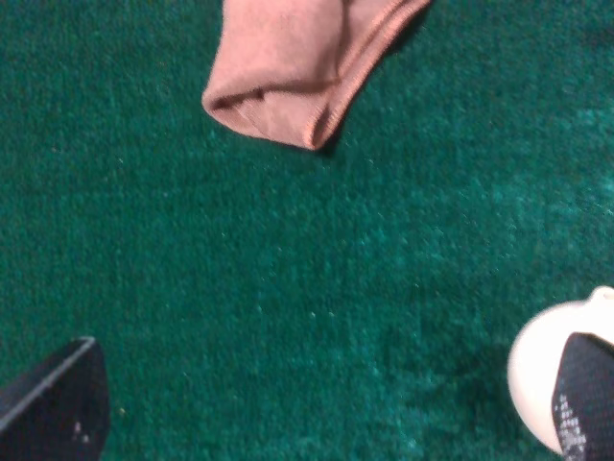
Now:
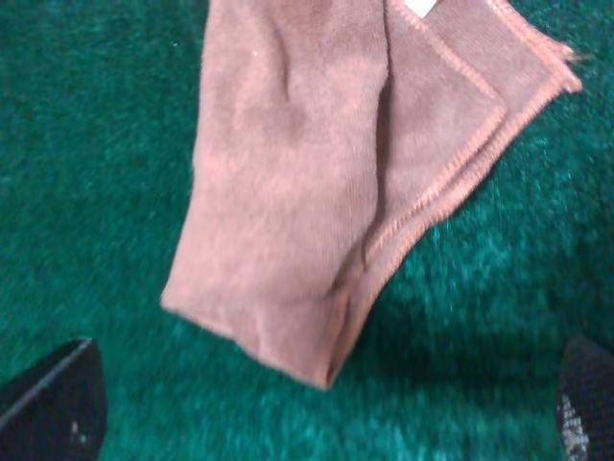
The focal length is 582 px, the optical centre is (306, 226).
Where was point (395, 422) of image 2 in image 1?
[361, 195]
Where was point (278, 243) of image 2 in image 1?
[279, 39]
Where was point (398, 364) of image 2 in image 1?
[363, 154]
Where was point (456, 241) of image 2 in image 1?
[400, 66]
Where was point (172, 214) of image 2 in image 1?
[209, 54]
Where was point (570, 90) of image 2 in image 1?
out of view
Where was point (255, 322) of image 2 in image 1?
[264, 107]
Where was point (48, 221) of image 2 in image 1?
[126, 61]
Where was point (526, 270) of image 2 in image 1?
[447, 86]
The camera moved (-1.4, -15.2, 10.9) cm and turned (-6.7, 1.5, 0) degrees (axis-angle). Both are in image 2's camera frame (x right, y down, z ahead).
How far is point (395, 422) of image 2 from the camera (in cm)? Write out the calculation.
Same point in image 1: (361, 195)
Lens distortion: small
Corrected for the turn = (361, 195) rotated by (6.7, -1.5, 0) degrees = (346, 126)
Disparity in y = 126 - 422 = -296 px
Pixels from centre = 126 - 226 = -100 px
Depth = (focal length · move down - pixels from centre · move ahead) / disparity = (582 · (-15.2) - (-100) · 10.9) / (-296) = (-8846.4 - (-1090)) / (-296) = -7756.4 / (-296) = 26.2 cm
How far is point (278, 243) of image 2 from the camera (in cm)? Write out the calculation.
Same point in image 1: (279, 39)
Lens distortion: small
Corrected for the turn = (279, 39) rotated by (6.7, -1.5, 0) degrees = (262, -40)
Disparity in y = -40 - 243 = -283 px
Pixels from centre = -40 - 226 = -266 px
Depth = (focal length · move down - pixels from centre · move ahead) / disparity = (582 · (-15.2) - (-266) · 10.9) / (-283) = (-8846.4 - (-2899.4)) / (-283) = -5947 / (-283) = 21.0 cm
